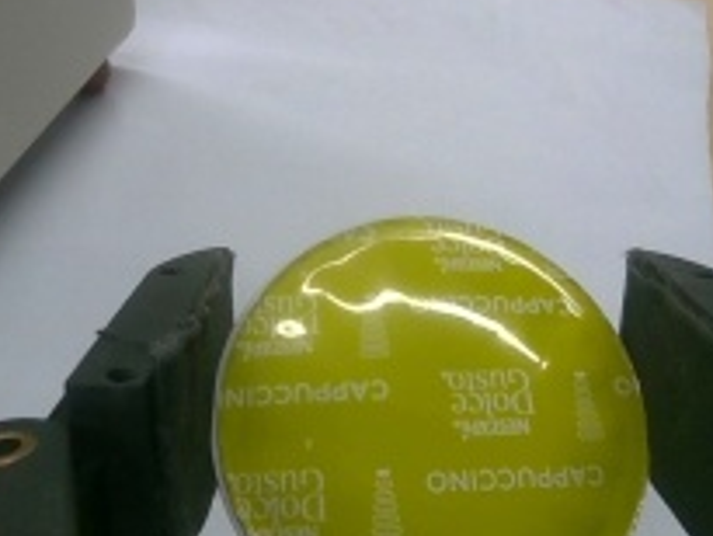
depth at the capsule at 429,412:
0.07 m.
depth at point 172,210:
0.23 m.
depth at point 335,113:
0.27 m.
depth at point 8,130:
0.21 m.
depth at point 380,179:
0.25 m.
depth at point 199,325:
0.08 m.
